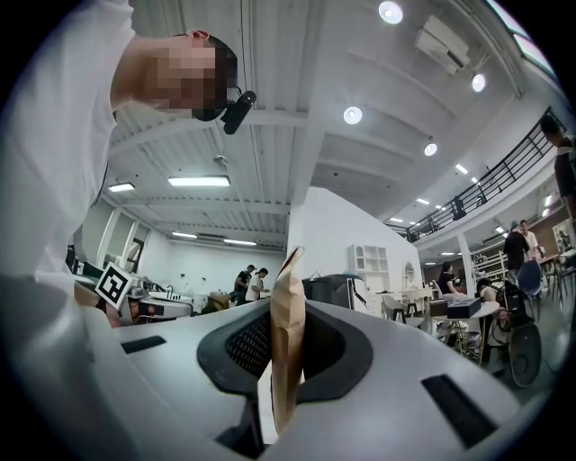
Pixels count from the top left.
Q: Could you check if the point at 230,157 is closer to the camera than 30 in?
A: nope
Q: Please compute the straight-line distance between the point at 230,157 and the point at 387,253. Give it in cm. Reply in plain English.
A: Measured point to point, the point at 230,157 and the point at 387,253 are 404.0 cm apart.
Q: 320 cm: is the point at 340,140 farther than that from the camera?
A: yep
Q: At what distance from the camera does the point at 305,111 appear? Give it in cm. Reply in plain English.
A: Seen from the camera, the point at 305,111 lies at a depth of 120.4 cm.
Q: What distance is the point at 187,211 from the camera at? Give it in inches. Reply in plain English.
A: The point at 187,211 sits 131.7 in from the camera.
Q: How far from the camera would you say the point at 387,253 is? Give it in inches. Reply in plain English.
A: The point at 387,253 sits 120.7 in from the camera.
